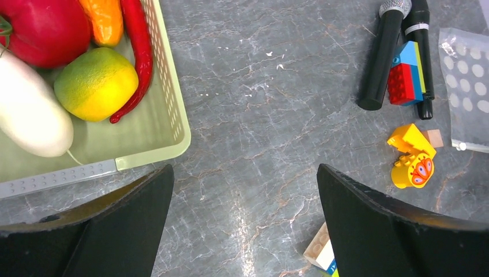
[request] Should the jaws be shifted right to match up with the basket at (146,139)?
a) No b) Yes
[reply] a
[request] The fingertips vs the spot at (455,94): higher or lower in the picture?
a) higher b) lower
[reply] b
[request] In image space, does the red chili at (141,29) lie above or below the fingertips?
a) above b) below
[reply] a
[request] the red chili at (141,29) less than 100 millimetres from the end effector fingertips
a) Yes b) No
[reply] b
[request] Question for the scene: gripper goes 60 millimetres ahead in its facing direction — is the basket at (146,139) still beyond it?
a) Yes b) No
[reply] a
